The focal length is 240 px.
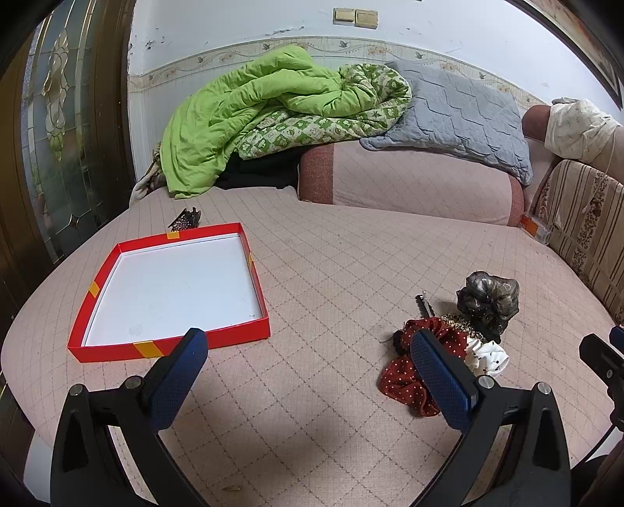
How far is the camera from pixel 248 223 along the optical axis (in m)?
0.512

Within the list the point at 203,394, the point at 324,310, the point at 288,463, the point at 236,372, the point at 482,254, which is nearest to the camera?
the point at 288,463

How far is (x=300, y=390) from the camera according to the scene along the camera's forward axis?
0.204 metres

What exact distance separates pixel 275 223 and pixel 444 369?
48.0 cm

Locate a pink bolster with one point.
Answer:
[410,187]

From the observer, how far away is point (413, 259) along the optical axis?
0.416 meters

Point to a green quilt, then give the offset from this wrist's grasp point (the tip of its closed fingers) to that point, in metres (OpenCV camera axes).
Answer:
(273, 117), offset (-0.114, -0.481, 0.514)

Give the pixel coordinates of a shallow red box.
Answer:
(172, 291)

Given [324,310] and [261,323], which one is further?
[324,310]

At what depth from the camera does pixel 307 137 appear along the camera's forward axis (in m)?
0.614

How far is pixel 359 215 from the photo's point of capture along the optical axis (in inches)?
22.80

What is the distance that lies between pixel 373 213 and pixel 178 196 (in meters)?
0.551

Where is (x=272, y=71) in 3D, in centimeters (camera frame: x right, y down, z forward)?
(-12.3, -61.3, 59.3)

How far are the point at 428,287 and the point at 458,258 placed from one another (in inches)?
5.78

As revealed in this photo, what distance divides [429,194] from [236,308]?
2.005ft

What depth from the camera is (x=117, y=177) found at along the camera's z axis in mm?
793

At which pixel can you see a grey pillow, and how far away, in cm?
(456, 117), 55.6 cm

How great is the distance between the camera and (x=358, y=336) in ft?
0.879

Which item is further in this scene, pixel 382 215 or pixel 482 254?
pixel 382 215

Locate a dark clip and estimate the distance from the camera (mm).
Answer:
(187, 219), 447 mm

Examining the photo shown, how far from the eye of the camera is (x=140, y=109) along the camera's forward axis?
2.539 ft

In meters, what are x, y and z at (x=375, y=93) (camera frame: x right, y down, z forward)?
(0.187, -0.483, 0.548)
